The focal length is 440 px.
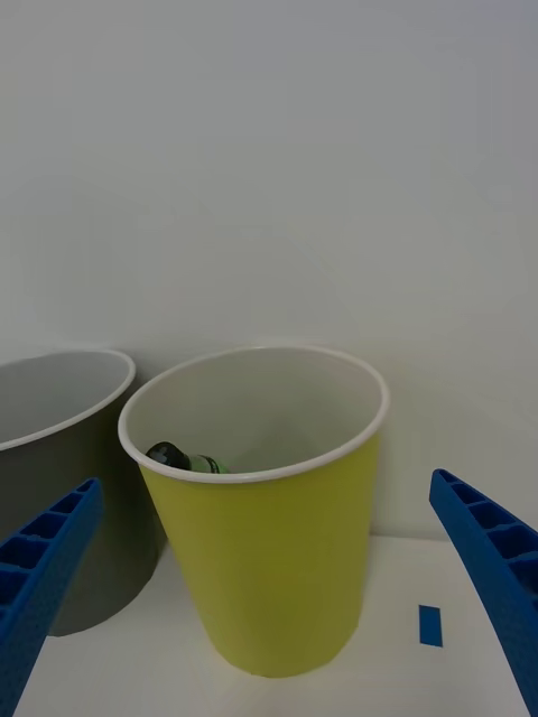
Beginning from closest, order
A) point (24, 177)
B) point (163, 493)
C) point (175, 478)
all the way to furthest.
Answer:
point (175, 478) → point (163, 493) → point (24, 177)

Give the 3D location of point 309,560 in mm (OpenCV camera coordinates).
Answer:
(29, 139, 301)

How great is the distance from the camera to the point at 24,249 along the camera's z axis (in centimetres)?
47.1

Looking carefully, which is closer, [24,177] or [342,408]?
[342,408]

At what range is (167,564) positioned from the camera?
0.49 metres

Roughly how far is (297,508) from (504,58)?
0.34m

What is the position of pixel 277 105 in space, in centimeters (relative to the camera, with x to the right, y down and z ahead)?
(0.8, -20.9, 36.0)

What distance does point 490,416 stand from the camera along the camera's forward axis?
1.353 feet

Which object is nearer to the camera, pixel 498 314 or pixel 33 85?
pixel 498 314

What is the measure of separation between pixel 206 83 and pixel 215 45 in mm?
28

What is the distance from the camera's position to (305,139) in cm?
36.4

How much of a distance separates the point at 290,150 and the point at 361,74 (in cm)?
7.7

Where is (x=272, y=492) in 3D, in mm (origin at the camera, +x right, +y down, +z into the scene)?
(3, 79, 260)

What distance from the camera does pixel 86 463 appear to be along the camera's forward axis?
360mm

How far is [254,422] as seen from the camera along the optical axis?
0.46 meters

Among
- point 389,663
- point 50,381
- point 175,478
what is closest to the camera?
point 175,478

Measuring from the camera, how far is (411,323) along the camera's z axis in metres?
0.40

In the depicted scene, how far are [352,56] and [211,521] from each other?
0.35 m

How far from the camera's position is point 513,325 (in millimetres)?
376

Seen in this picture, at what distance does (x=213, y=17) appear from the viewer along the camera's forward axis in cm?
34.6

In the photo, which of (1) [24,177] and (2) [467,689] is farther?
(1) [24,177]

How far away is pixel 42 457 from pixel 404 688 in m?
0.34

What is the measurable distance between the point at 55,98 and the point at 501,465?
55.0 cm
